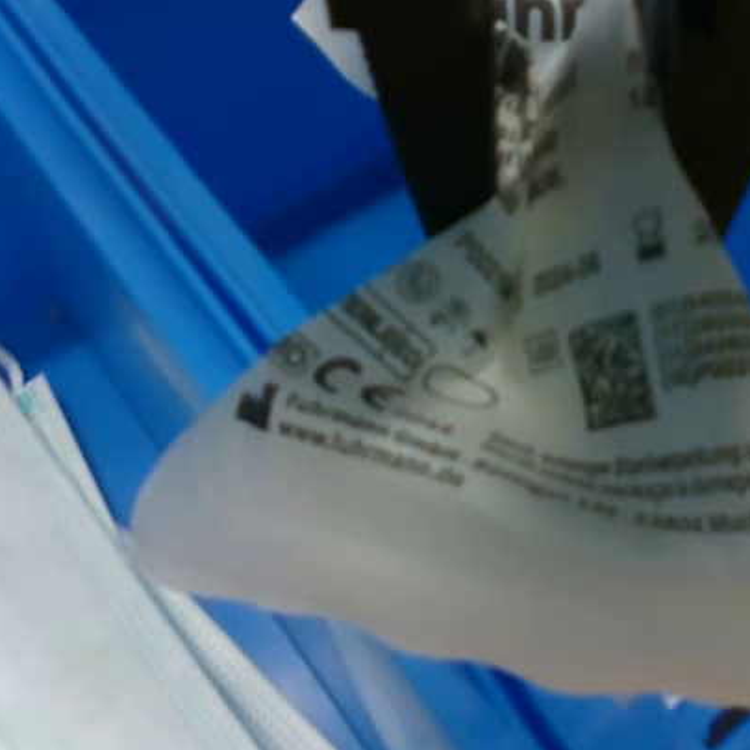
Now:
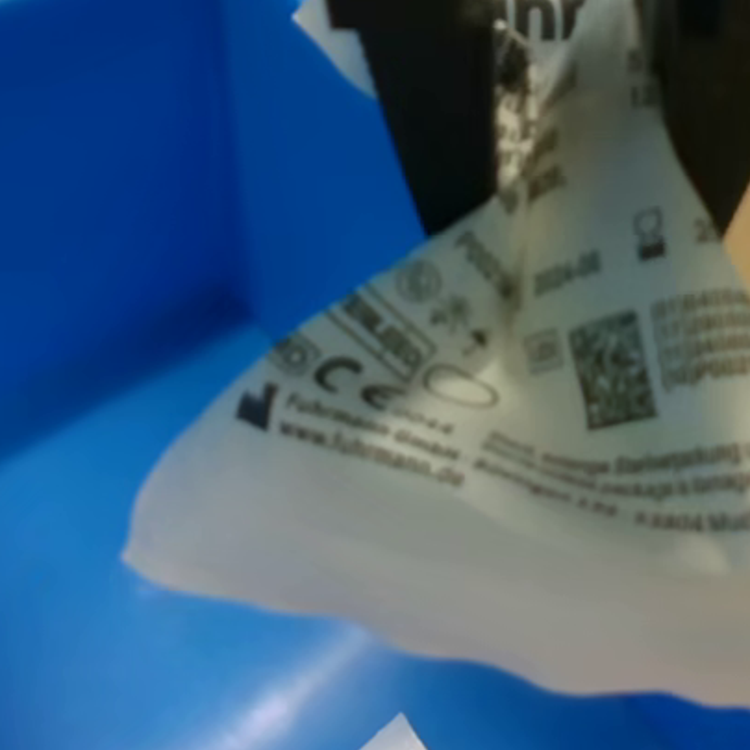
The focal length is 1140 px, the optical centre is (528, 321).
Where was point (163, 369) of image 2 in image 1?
hidden
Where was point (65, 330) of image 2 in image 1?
[369, 133]
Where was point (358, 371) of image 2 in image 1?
moved
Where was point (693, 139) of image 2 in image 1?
on the gripper
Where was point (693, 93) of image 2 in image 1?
on the gripper
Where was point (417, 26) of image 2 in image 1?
on the gripper
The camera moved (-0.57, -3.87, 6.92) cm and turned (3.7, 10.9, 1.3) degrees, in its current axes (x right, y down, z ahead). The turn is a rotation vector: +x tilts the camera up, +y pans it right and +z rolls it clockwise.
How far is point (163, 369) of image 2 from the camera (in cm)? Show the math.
Same point in image 1: hidden, so can't triangulate
Depth by eye ~ 32.9 cm
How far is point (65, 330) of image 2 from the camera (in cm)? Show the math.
Same point in image 1: (369, 133)
Lens distortion: small
Without the rotation = (369, 133) rotated by (-3.7, -10.9, -1.3) degrees = (138, 207)
Shift in y = 207 - 330 = -123 px
Pixels from centre = 207 - 321 = -114 px
Depth = (focal length * move down - pixels from centre * move ahead) / shift = (1140 * (-3.87) - (-114) * 6.92) / (-123) = (-4411.8 - (-788.88)) / (-123) = -3622.92 / (-123) = 29.5 cm
